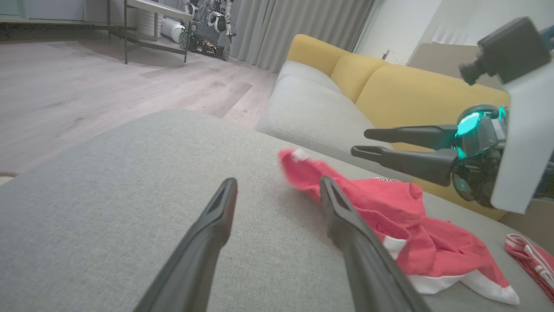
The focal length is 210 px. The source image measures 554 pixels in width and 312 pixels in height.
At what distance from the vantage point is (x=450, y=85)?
0.79 m

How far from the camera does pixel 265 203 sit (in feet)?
0.94

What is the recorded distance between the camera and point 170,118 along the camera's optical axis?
0.43 metres

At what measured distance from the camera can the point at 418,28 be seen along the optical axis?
5.377 feet

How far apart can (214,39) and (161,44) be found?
72.1cm

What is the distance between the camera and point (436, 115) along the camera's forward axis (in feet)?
2.54

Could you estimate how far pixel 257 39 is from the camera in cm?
334.3

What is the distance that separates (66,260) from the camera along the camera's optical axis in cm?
17.0

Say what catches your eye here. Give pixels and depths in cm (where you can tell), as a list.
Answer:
- yellow backrest [410,95]: 97.0 cm
- grey sofa seat [312,108]: 85.7 cm
- garment [389,203]

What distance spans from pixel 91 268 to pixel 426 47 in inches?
81.44

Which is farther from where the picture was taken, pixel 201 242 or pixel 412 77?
pixel 412 77

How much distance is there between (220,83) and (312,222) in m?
2.02

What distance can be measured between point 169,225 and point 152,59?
2.28 metres

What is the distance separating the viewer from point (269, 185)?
0.32 meters

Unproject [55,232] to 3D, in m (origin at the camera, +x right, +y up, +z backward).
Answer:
(-0.204, -0.062, -0.184)

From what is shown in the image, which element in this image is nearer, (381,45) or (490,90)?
(490,90)

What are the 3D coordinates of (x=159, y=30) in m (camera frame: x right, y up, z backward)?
(-1.619, 1.861, -2.839)

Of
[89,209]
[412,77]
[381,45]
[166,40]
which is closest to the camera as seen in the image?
[89,209]
